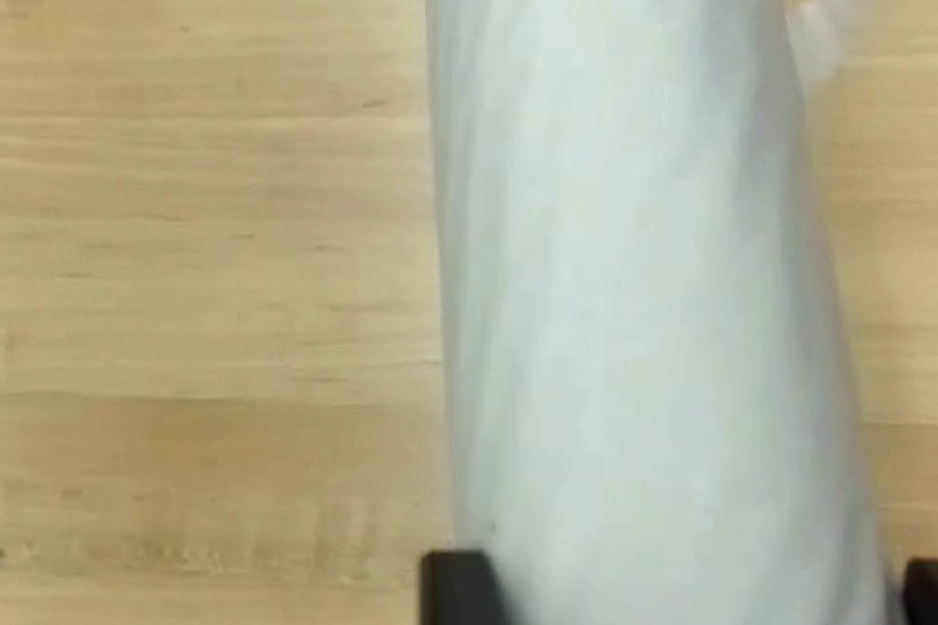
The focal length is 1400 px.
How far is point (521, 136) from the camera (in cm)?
16.8
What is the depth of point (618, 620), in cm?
14.7
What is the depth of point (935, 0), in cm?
36.8
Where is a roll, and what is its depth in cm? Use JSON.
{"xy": [656, 467], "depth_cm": 15.1}
